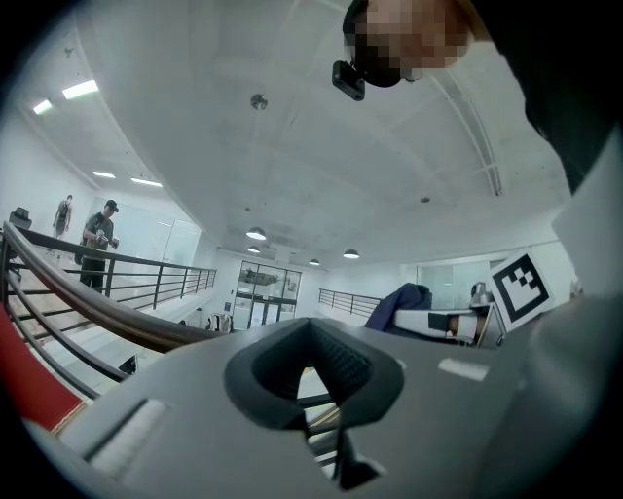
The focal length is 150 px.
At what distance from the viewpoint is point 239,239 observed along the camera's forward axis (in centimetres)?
670.1

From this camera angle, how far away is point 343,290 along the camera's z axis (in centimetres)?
669.1

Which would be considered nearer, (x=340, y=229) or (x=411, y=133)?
(x=411, y=133)

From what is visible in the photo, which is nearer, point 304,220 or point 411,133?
point 411,133

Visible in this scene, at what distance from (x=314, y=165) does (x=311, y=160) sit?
14.3 cm

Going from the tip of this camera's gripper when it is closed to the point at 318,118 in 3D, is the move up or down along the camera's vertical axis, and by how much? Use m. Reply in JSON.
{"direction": "up", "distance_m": 2.038}

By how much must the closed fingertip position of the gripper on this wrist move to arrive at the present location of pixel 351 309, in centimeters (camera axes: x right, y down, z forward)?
(168.4, 241.1, 546.0)

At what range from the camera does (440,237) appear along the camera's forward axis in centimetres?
302.8

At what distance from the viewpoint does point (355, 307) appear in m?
5.538

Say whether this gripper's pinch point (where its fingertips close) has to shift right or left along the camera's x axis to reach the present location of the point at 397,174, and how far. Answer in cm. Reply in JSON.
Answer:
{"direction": "right", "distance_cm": 176.9}

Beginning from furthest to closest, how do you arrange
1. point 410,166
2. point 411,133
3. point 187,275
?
point 187,275 > point 410,166 > point 411,133

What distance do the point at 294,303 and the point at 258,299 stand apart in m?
2.041

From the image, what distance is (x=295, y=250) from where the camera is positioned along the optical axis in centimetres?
657.0

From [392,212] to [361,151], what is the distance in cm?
221.3

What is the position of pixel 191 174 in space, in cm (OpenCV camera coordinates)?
(-209.5, -130.0, 203.1)

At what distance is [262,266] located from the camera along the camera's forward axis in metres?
7.456

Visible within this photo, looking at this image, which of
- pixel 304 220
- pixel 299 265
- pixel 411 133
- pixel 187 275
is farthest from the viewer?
pixel 299 265

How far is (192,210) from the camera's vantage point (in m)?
2.535

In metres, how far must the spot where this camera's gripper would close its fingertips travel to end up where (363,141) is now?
2.829

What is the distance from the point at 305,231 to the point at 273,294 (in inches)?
156.44

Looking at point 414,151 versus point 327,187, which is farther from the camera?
point 327,187

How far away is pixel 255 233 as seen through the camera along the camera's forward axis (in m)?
3.374

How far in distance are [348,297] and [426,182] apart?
17.007 feet

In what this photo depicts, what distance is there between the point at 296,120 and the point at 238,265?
6.588 metres

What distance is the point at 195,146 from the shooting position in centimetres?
176.2

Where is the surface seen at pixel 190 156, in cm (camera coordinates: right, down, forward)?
(-194.2, -149.6, 176.9)

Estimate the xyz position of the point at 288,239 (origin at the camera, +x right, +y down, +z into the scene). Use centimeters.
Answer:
(-98.5, -42.3, 675.6)
